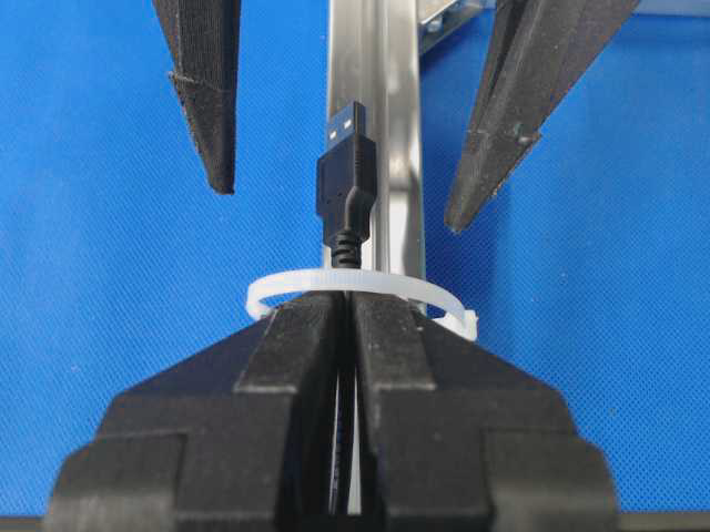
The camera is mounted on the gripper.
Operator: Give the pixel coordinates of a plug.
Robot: (345, 183)
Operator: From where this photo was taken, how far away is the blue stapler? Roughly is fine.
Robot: Not visible.
